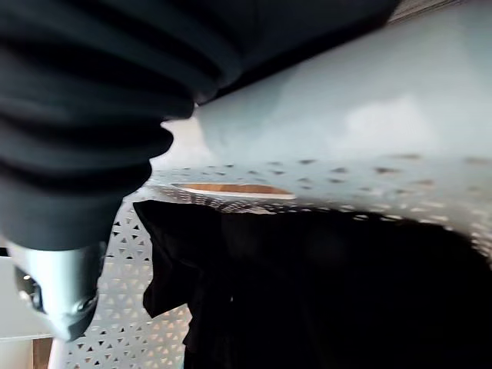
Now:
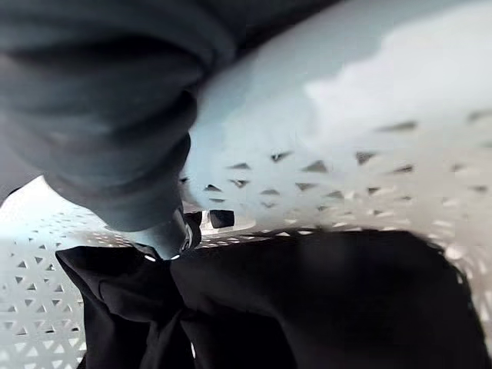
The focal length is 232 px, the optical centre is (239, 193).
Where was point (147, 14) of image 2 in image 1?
on the gripper
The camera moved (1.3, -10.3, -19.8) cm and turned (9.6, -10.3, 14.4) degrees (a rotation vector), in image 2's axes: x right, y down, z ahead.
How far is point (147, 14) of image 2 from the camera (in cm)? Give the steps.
Match in image 1: it moves with the camera, so can't triangulate
Depth ~ 3.4 cm
